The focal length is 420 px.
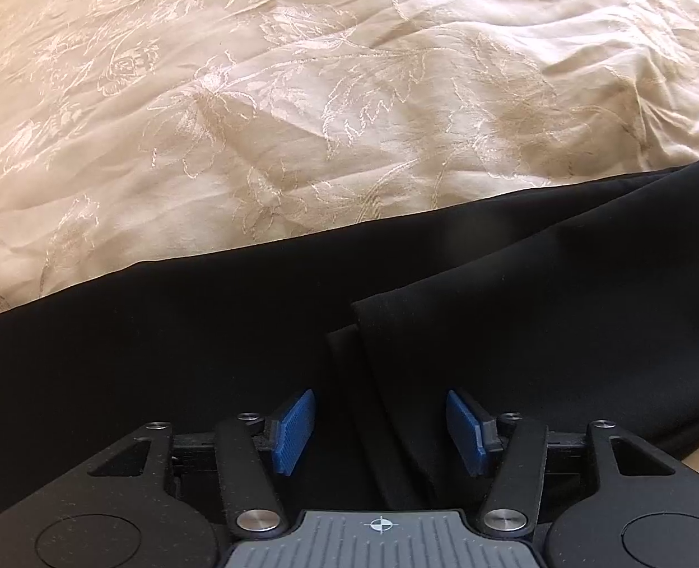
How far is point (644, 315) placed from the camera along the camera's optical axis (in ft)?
0.418

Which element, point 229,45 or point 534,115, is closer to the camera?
point 534,115

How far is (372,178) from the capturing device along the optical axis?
17.6 cm

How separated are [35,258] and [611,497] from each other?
266 mm

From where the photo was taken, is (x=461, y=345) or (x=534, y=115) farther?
(x=534, y=115)

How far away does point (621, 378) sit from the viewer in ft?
0.400

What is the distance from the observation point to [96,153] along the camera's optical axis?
201 mm

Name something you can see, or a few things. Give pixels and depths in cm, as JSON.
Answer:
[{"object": "cream embroidered bedspread", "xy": [329, 68], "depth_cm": 19.7}]

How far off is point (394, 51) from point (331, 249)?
121mm

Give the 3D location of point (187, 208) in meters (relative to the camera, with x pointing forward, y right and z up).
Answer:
(0.180, -0.075, 0.035)

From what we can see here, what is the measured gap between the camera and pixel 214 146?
18.8cm

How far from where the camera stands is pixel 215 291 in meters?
0.159

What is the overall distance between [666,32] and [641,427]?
0.898ft

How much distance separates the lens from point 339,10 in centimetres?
21.3

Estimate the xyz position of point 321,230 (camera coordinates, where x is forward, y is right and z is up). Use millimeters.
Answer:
(173, -12, 22)

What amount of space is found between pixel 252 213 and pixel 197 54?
4.98 inches

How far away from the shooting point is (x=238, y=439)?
88mm

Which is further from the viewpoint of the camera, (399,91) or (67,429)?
(399,91)
